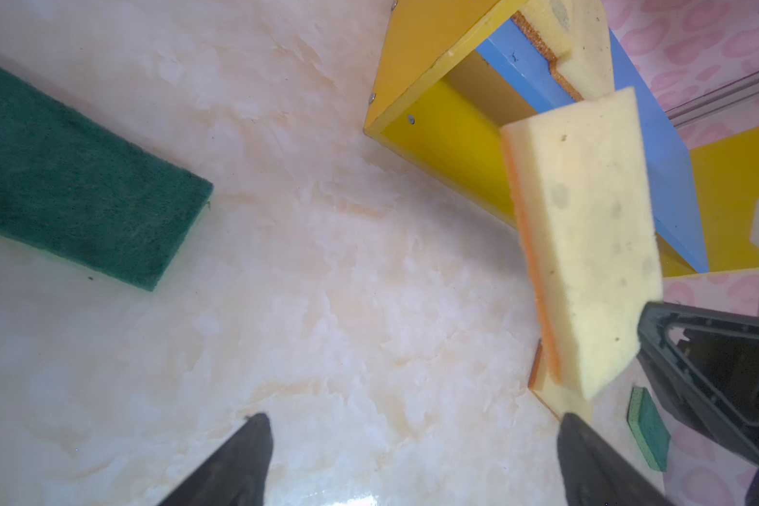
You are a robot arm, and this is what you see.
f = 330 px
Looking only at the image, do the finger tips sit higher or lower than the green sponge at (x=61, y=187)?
lower
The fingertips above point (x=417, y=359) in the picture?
no
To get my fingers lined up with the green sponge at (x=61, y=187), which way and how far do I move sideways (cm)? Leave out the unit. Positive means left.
+17.8
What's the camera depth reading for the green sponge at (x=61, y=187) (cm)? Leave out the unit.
16.6
